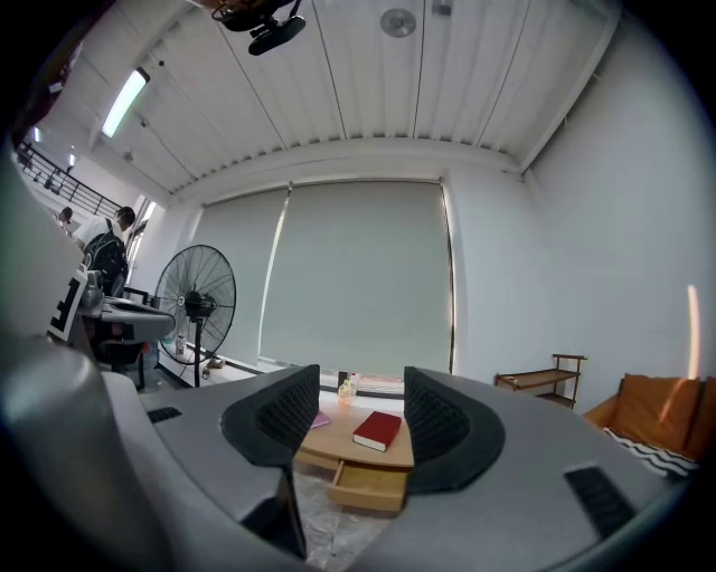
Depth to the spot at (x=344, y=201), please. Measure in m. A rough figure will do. Approximately 1.68 m.
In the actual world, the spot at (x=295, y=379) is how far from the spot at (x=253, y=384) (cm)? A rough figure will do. Approximately 3 cm.
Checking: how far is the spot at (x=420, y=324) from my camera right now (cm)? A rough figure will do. Approximately 134 cm.
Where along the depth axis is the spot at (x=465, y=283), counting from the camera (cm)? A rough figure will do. Approximately 118 cm.
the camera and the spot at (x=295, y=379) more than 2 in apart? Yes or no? Yes.
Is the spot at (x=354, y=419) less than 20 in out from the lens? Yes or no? No.
